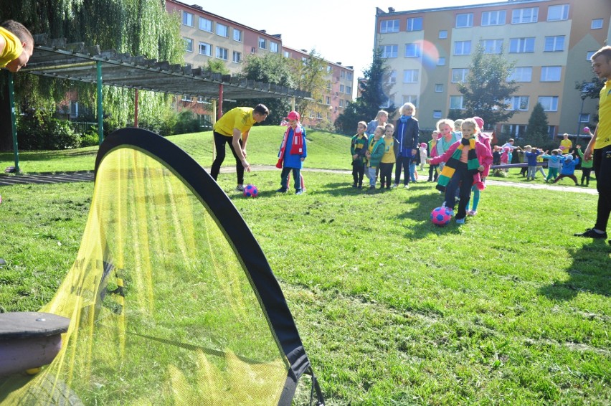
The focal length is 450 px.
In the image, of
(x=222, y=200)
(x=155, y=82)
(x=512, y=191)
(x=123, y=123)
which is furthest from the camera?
(x=123, y=123)

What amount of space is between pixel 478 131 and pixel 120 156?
7.90 m

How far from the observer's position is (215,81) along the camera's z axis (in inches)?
546

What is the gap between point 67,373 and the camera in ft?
5.82

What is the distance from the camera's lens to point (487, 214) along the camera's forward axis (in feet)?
27.1

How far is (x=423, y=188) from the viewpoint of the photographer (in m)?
12.3

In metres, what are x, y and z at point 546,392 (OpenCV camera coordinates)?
(1.32, 1.03, 2.45)

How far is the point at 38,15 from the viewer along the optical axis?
1653 centimetres

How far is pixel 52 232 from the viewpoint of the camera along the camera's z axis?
5.49 m

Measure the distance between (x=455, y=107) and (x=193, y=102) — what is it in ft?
106

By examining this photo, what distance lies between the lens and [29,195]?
8.52 m

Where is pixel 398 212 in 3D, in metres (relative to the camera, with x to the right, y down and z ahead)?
(1.67, 0.17, 8.04)

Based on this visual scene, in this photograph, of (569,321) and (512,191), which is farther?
(512,191)

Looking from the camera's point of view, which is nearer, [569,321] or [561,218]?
[569,321]

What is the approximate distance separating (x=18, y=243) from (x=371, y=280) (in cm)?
391

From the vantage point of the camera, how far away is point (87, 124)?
1193 inches

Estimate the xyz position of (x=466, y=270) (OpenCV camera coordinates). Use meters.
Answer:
(1.67, 0.70, 4.63)

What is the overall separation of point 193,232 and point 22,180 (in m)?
11.4

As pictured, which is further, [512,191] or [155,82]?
[155,82]

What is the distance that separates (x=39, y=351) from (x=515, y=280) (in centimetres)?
409

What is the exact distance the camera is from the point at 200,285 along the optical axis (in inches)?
68.5

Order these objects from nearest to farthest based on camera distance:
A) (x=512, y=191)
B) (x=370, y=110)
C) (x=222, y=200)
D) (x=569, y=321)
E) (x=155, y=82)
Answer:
(x=222, y=200), (x=569, y=321), (x=512, y=191), (x=155, y=82), (x=370, y=110)

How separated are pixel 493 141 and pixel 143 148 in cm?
3510
